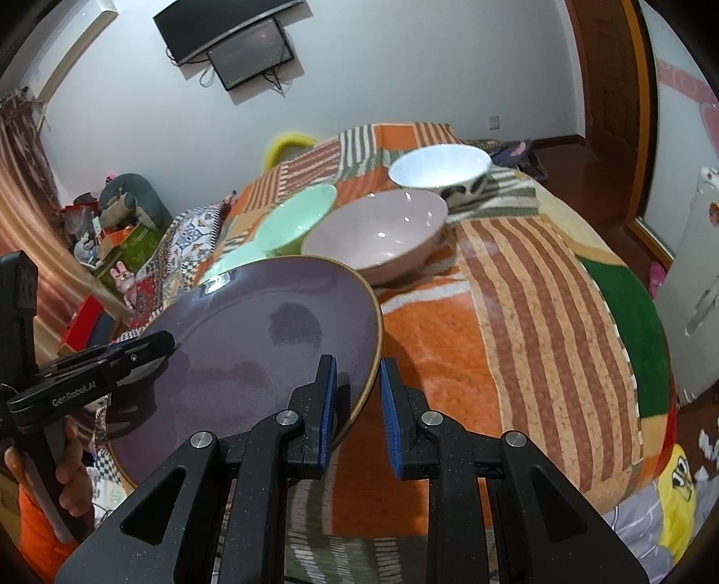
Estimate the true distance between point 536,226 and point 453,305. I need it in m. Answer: 0.151
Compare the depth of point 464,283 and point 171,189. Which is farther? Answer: point 171,189
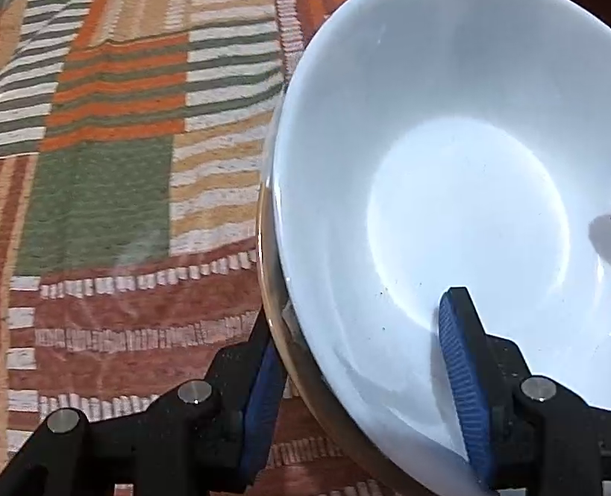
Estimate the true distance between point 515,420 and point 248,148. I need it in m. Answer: 0.251
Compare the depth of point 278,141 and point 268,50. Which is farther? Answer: point 268,50
